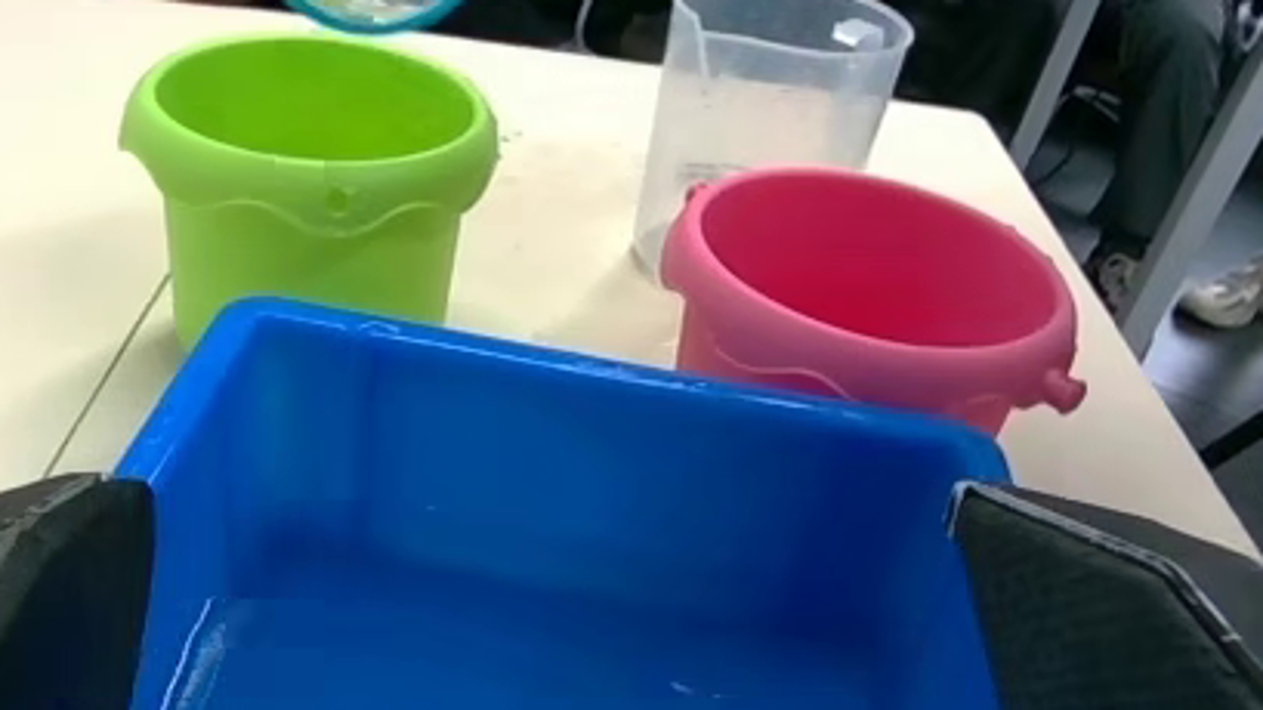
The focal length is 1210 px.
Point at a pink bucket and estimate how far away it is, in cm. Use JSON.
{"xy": [863, 288], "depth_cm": 40.1}
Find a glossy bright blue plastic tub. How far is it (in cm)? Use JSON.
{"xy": [470, 575], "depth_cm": 31.3}
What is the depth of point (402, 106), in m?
0.40
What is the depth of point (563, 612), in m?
0.31
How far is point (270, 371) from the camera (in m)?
0.29
